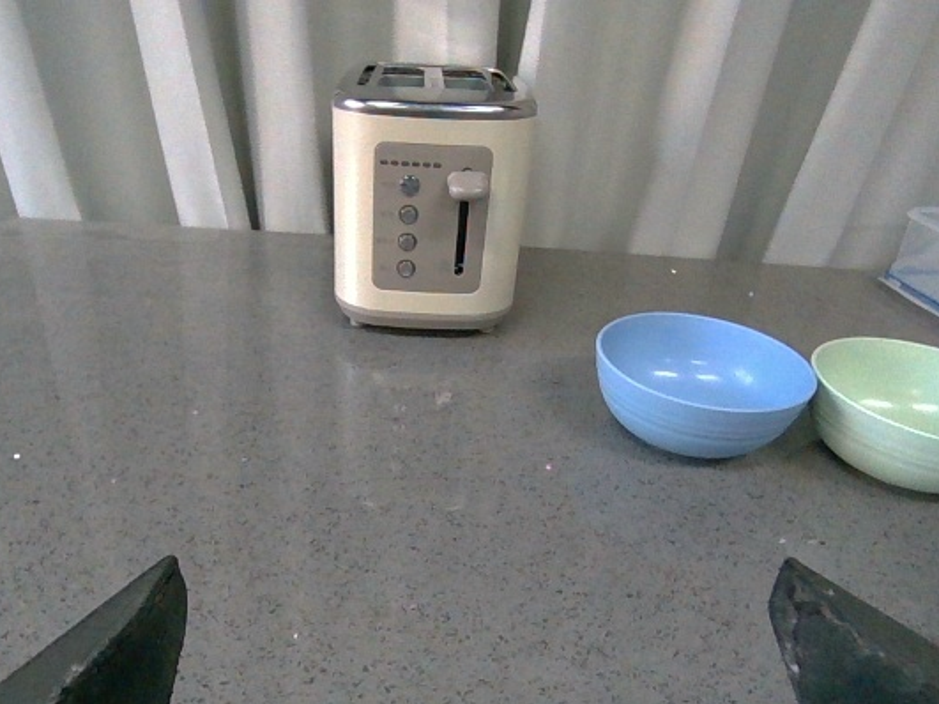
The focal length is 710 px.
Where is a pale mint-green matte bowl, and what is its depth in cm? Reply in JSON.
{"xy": [913, 446], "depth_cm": 39.5}
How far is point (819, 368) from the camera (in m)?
0.47
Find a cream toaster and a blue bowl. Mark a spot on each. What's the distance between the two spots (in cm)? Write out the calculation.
Cream toaster: at (430, 137), depth ≈ 49.2 cm
Blue bowl: at (697, 384), depth ≈ 50.6 cm
Offset across the image ≈ 25.8 cm
Depth offset = 50.6 - 49.2 = 1.4 cm
Straight-line distance = √(offset across the image² + depth offset²) = √(25.8² + 1.4²) = 25.8 cm
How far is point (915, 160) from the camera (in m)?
0.71
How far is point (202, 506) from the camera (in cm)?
39.3
